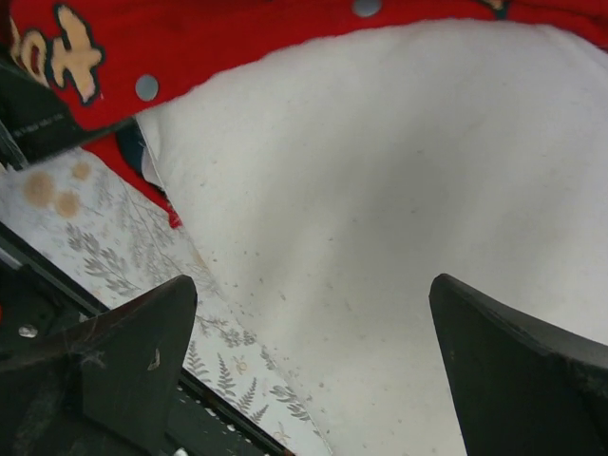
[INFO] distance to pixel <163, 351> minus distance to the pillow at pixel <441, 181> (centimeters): -7
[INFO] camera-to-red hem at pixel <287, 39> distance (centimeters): 21
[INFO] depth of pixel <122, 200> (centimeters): 43
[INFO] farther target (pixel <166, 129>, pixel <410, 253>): pixel <166, 129>
